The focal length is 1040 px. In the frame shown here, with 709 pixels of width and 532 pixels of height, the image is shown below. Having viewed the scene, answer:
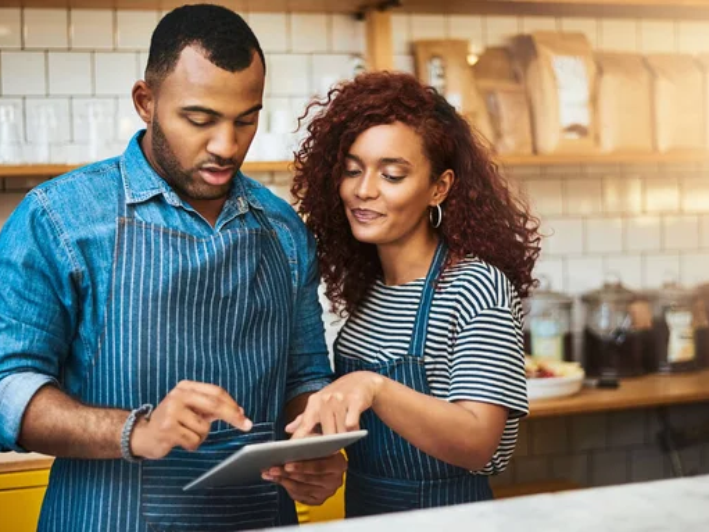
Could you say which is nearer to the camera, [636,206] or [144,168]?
[144,168]

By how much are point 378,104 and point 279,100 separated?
61.9 inches

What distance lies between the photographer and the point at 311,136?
2.08 m

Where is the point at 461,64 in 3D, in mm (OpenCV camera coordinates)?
(363, -683, 3510)

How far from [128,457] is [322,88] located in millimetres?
2037

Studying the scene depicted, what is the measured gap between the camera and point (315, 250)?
6.55 ft

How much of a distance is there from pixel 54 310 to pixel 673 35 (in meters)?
3.12

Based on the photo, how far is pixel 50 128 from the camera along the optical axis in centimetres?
308

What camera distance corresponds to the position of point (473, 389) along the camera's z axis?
5.79 feet

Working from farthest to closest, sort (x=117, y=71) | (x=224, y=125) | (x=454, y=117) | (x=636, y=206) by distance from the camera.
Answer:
1. (x=636, y=206)
2. (x=117, y=71)
3. (x=454, y=117)
4. (x=224, y=125)

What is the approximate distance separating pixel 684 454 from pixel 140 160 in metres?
3.00

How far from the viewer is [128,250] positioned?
5.49 feet

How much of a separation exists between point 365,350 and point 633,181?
2.33 metres

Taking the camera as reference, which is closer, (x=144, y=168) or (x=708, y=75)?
(x=144, y=168)

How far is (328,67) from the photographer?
3.55m

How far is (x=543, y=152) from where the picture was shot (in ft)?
11.7

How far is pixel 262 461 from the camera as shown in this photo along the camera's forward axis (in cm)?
142

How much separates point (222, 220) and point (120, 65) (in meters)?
1.74

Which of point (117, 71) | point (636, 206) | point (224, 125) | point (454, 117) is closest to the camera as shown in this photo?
point (224, 125)

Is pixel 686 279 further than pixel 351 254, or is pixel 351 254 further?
pixel 686 279

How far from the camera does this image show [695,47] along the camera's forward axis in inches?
160

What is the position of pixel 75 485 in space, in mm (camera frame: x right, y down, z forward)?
(-452, 356, 1684)

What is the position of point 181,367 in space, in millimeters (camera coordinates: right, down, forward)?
(-284, 166, 1697)
